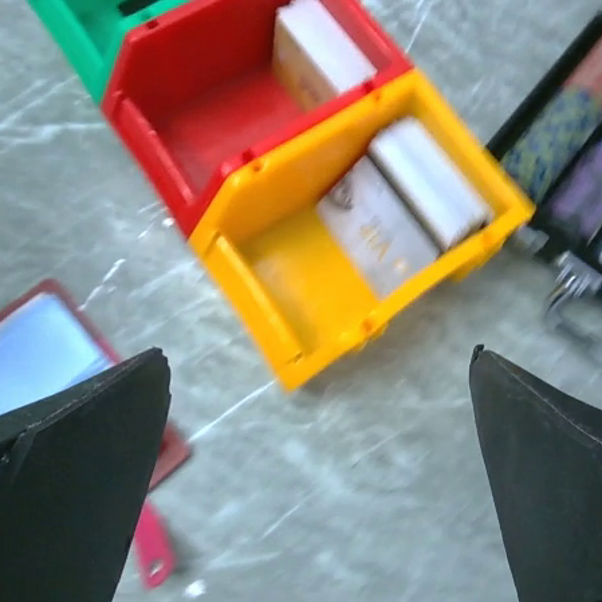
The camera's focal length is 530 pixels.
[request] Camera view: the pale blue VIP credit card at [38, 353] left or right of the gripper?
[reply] Left, that's it.
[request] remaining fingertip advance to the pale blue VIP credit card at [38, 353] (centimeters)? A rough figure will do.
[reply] Something like 11 centimeters.
